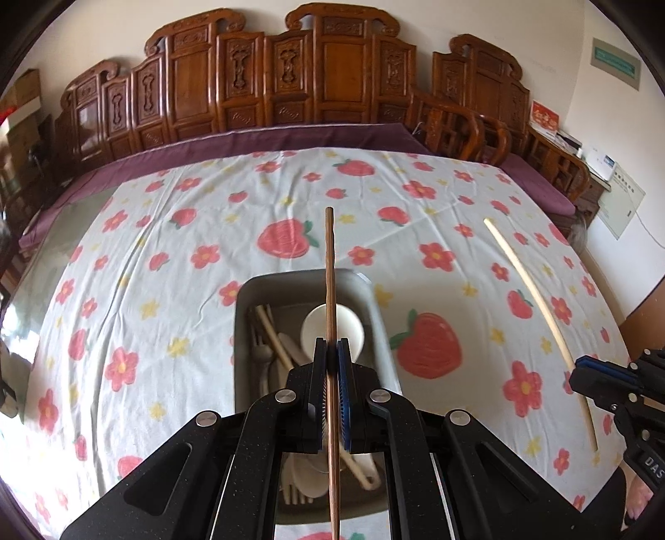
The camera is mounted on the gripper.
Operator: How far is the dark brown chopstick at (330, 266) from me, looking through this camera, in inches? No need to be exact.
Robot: Roughly 6 inches.
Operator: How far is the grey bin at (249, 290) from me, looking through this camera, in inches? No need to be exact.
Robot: Roughly 9 inches.
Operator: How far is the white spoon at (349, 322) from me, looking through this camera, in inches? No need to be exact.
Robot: Roughly 9 inches.
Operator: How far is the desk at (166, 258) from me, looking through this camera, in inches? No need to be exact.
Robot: Roughly 12 inches.
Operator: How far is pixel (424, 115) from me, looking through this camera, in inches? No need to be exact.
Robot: Roughly 35 inches.
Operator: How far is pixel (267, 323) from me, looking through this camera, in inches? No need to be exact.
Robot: Roughly 9 inches.
